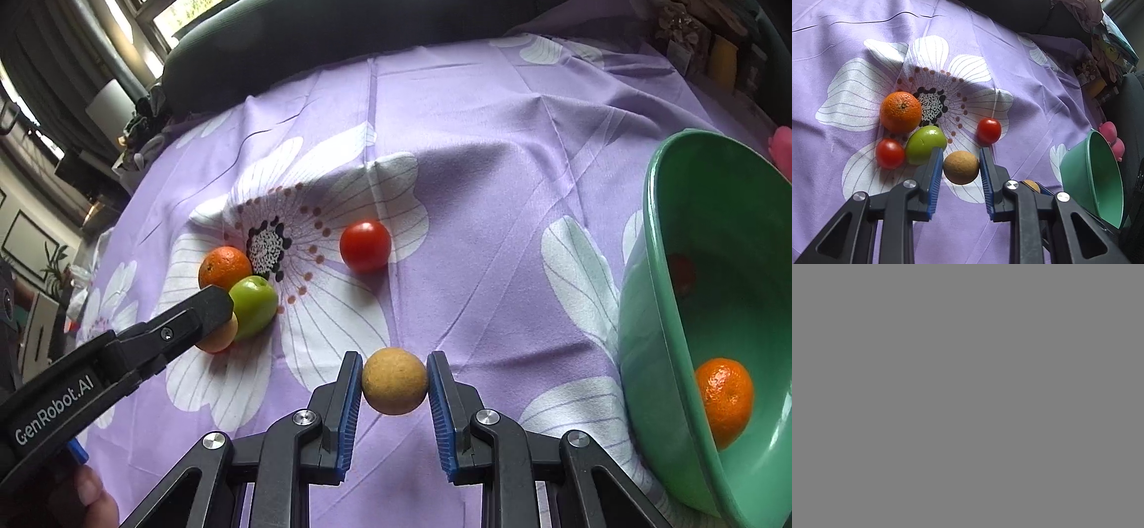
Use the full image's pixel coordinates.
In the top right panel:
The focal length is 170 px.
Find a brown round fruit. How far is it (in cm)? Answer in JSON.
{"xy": [961, 167], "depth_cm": 10.8}
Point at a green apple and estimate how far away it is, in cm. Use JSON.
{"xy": [926, 145], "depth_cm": 14.6}
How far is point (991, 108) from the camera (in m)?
0.226
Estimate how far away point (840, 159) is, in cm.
10.6
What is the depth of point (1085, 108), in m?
0.513
